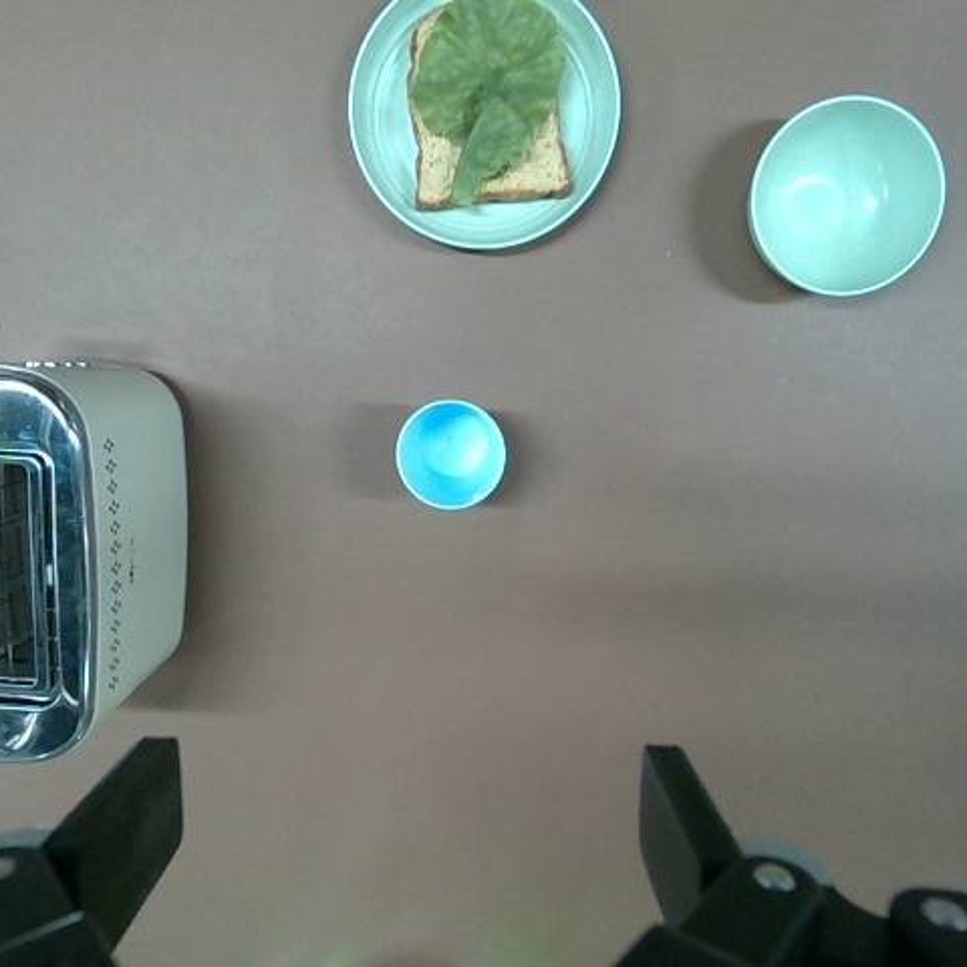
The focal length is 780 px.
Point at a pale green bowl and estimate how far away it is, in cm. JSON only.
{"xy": [847, 186], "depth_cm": 58.3}
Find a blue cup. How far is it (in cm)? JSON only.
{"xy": [448, 442], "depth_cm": 61.1}
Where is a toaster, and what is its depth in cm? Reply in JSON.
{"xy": [55, 458], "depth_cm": 46.0}
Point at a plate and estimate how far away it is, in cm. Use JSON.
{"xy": [381, 131], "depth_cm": 58.4}
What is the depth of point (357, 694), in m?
0.670
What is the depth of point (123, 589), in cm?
52.4
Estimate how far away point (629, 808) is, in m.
0.681
